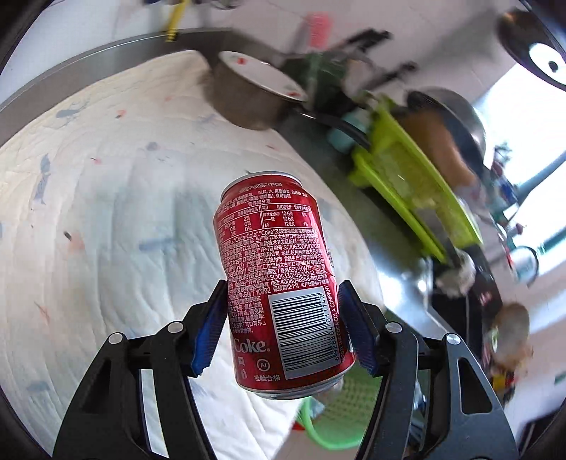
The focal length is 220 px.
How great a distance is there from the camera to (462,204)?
409 millimetres

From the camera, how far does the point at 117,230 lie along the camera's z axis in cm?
18.6

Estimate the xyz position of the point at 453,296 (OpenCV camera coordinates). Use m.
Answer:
(0.471, 0.188, 0.453)

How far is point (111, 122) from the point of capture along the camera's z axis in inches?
8.93

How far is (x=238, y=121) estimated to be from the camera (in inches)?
13.75

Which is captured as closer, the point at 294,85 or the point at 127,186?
the point at 127,186

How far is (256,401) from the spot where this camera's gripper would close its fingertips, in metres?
0.160

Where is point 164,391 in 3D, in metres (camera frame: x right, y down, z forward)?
(-0.035, 0.047, 0.042)

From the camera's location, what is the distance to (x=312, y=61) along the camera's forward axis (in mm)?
395

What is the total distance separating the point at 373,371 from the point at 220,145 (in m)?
0.340

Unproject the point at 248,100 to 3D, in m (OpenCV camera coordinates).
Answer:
(-0.061, -0.214, 0.315)

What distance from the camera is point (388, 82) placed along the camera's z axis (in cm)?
49.3

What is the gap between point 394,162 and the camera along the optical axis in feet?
1.283

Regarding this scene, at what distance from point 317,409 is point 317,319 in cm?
45.5

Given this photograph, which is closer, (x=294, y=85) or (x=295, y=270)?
(x=295, y=270)

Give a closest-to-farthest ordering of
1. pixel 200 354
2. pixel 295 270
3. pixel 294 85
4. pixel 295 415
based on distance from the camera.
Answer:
1. pixel 200 354
2. pixel 295 270
3. pixel 295 415
4. pixel 294 85

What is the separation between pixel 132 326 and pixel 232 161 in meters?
0.259

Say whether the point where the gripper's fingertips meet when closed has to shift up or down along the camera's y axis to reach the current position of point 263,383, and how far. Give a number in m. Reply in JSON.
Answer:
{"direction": "down", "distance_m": 0.032}

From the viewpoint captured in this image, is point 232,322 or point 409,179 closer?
point 232,322

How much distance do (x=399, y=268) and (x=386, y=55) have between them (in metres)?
0.597

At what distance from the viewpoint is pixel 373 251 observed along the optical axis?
0.403 m

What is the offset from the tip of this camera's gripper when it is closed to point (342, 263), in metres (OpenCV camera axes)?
(0.089, 0.017, 0.193)

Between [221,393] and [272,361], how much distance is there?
0.153 m

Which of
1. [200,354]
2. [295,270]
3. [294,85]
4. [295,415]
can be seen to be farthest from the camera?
[294,85]

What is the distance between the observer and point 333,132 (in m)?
0.501

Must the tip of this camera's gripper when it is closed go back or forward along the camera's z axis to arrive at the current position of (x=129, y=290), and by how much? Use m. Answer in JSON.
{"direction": "forward", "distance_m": 0.039}

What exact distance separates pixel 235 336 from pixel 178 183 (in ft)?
0.728
